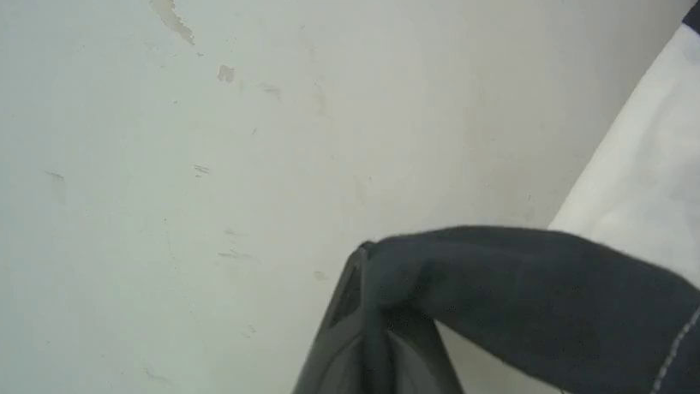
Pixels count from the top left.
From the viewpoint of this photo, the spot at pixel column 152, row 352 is 44.7cm away.
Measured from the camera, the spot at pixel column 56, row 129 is 39.4cm away.
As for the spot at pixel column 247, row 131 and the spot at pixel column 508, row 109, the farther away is the spot at pixel column 508, row 109.
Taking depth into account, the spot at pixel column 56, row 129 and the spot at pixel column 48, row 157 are 2.5cm apart.
